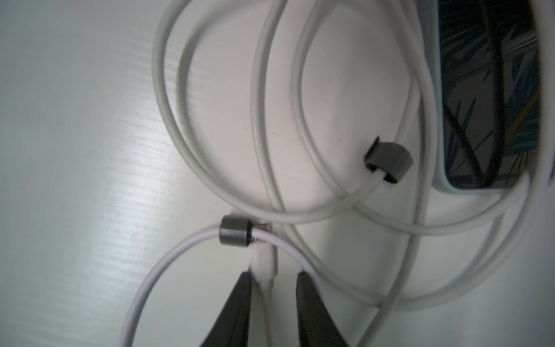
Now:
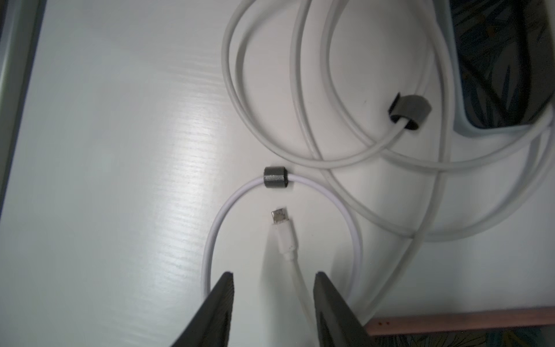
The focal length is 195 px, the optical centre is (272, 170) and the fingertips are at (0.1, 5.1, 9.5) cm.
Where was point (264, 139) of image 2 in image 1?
[210, 181]
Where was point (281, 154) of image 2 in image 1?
[232, 201]
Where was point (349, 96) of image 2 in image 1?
[321, 131]
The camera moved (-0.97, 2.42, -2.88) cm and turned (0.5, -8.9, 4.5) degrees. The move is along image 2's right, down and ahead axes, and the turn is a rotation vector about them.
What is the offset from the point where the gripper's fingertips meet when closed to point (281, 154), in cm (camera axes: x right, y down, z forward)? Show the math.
Match in image 1: (232, 201)
Lens distortion: small
Without the rotation = (232, 201) rotated by (-0.5, 8.9, -4.5) degrees = (265, 204)
Parallax in y = 204 − 154 = 50 px
Pixels from centre = 204 − 170 = 34 px
Depth = (focal length × move down − pixels from centre × move ahead) / parallax = (195 × 2.42 − 34 × (-2.88)) / 50 = (471.9 − (-97.92)) / 50 = 569.82 / 50 = 11.4 cm
Right of the camera = (x − centre x) × depth / focal length = (281 − 272) × 11.4 / 195 = 0.5 cm
Down from the camera = (y − centre y) × depth / focal length = (154 − 170) × 11.4 / 195 = -0.9 cm
Offset = (right, down, depth) − fingertips = (0.5, -0.9, 11.4) − (0.1, 5.1, 9.5) = (0.4, -6.0, 1.9) cm
Is that point where the fingertips would close? no
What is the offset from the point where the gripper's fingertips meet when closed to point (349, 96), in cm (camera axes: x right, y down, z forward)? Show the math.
Match in image 1: (321, 131)
Lens distortion: small, but non-square pixels can throw off triangulation
Depth by eye ≈ 12.7 cm
Right of the camera ≈ 5.0 cm
Down from the camera ≈ -4.5 cm
Offset = (right, down, depth) − fingertips = (5.0, -4.5, 12.7) − (0.1, 5.1, 9.5) = (4.9, -9.6, 3.2) cm
Is that point where the fingertips would close? no
